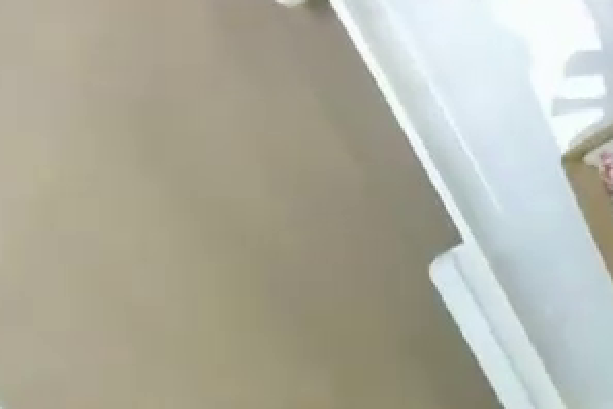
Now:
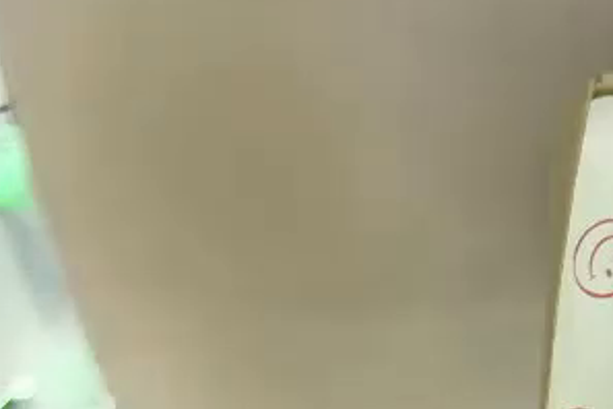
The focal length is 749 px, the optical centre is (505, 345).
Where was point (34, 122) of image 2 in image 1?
out of view
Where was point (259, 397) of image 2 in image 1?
out of view
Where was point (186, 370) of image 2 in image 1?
out of view
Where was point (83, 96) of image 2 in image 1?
[45, 391]
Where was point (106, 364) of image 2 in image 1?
out of view
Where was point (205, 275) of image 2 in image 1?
out of view
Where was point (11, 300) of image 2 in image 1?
out of view
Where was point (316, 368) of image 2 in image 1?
out of view
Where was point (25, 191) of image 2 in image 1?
out of view
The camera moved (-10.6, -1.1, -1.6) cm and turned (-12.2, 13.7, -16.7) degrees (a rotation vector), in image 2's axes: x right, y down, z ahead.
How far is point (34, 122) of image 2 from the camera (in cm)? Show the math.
In image 1: out of view, so can't triangulate
Estimated depth ~ 26.9 cm
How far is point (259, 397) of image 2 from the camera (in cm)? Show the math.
In image 1: out of view, so can't triangulate
Estimated depth ~ 33.9 cm
